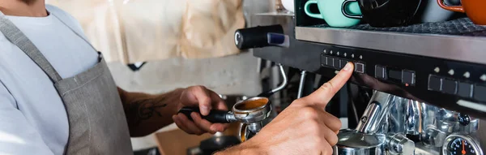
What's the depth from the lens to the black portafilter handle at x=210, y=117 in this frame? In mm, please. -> about 1165 millimetres
